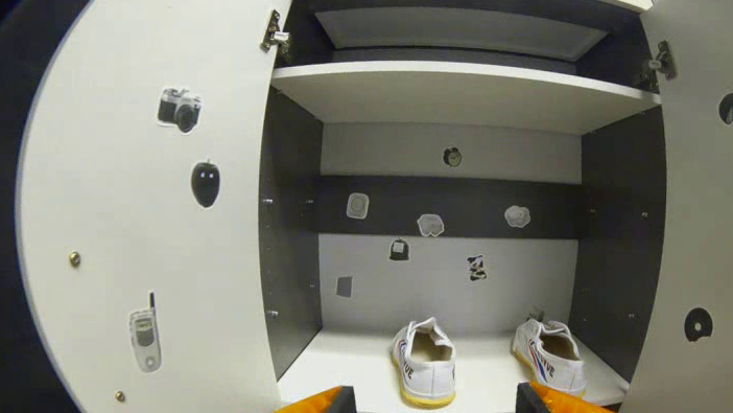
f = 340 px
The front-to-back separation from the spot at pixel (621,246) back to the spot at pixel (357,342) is 7.2 inches.
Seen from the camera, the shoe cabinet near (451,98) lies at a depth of 17.3 inches.
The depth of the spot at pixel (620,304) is 14.1 inches.
